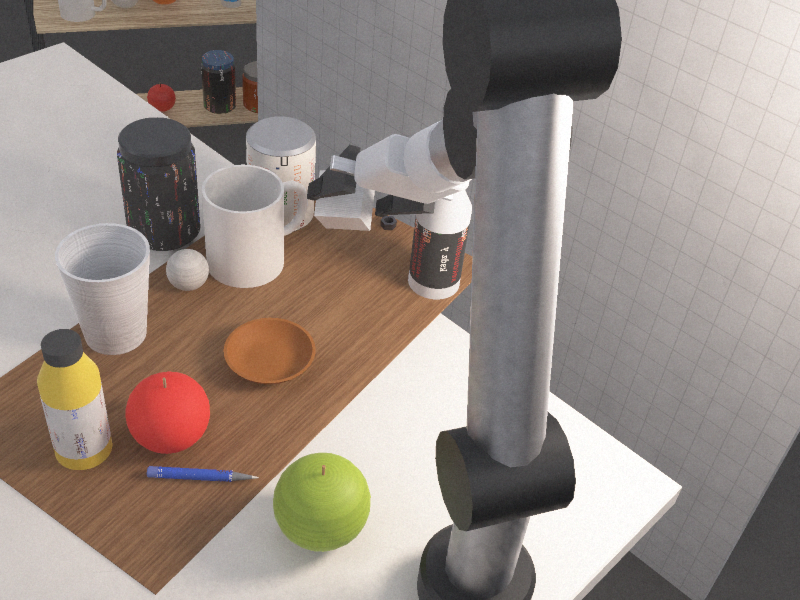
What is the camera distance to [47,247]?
3.403 ft

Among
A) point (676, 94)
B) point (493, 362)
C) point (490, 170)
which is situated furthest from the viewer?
point (676, 94)

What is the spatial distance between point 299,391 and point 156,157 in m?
0.274

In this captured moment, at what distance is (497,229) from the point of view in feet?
1.843

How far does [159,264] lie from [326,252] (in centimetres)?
17.9

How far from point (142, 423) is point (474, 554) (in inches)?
11.85

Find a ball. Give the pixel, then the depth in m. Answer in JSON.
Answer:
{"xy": [187, 269], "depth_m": 0.975}

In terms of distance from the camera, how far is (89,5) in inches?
82.46

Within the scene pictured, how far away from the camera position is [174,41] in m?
2.600

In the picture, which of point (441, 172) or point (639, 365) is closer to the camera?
point (441, 172)

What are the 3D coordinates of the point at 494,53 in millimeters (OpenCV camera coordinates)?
(48, -125, 492)

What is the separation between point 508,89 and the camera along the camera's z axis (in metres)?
0.509

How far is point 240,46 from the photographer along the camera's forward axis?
261.0 centimetres

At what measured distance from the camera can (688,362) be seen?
127.4 centimetres

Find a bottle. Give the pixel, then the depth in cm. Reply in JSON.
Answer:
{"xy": [440, 247], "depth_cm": 97.8}

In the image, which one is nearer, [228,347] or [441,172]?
[441,172]

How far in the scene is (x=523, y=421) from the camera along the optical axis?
2.038 feet

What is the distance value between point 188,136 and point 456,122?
1.227 ft

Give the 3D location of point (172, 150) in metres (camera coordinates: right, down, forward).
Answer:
(-0.227, -0.149, 0.969)
